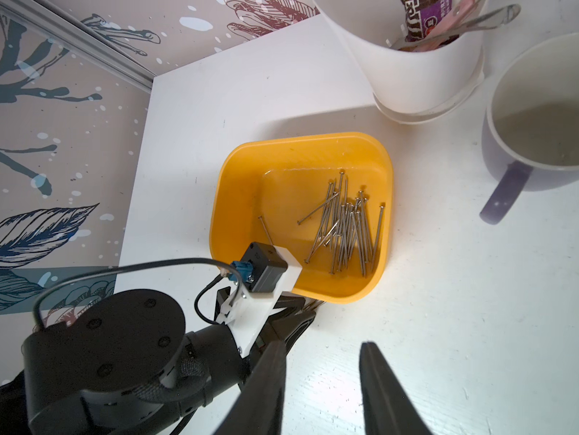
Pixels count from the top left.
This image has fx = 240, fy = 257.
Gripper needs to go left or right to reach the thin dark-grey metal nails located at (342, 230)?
right
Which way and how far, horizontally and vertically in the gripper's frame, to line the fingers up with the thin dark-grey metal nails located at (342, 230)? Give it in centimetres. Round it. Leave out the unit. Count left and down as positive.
[-3, +7]
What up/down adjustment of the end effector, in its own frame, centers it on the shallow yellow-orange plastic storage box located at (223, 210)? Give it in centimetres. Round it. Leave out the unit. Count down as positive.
+6
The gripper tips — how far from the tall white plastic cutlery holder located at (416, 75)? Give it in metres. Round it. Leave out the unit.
0.20
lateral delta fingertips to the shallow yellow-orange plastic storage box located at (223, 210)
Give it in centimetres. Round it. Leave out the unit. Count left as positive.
+14
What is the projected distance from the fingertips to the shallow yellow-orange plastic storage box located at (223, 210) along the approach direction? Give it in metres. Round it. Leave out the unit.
0.25
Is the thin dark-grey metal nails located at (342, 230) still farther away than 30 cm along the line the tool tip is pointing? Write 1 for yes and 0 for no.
0
